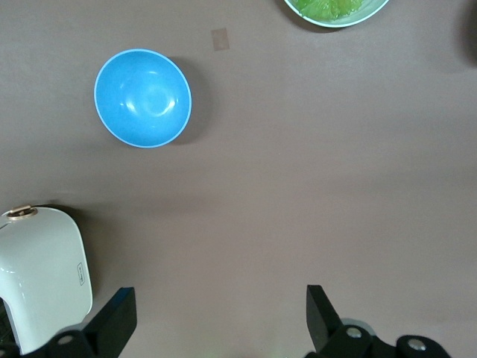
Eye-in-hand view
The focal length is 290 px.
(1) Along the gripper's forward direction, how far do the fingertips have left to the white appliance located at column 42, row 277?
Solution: It's 23.5cm.
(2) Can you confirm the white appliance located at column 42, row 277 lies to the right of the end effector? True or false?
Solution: false
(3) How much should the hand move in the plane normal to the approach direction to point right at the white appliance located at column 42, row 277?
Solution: Move the gripper 27.3cm left and 9.4cm down.
